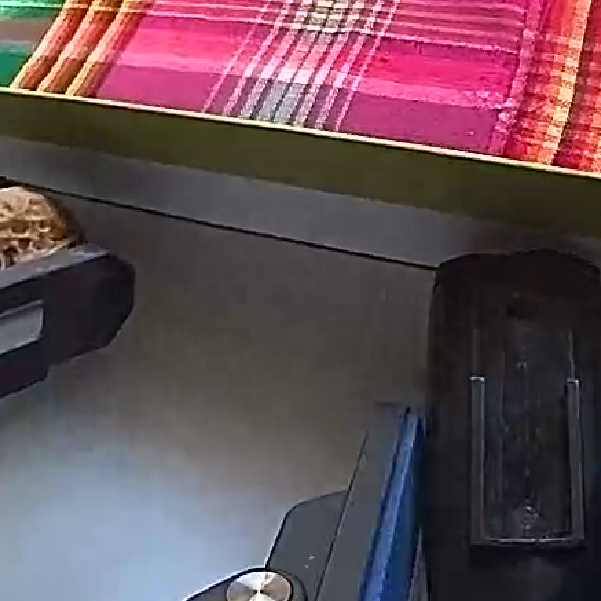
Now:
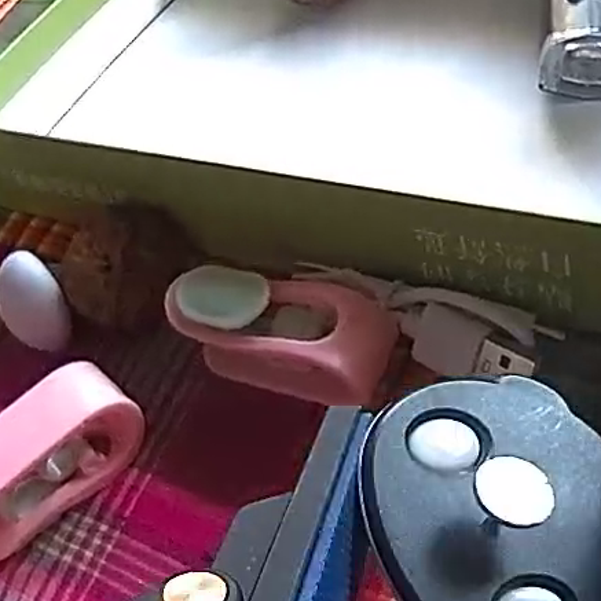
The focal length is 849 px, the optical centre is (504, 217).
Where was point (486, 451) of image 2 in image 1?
out of view
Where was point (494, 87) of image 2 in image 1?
out of view
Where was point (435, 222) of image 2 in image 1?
out of view
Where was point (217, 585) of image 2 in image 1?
on the gripper
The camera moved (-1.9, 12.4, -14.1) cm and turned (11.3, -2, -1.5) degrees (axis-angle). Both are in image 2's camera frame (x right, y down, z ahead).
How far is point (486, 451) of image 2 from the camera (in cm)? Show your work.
Same point in image 1: out of view, so can't triangulate
Depth by eye ≈ 10.7 cm
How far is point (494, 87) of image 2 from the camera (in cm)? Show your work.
Same point in image 1: out of view, so can't triangulate
Depth by eye ≈ 24.3 cm
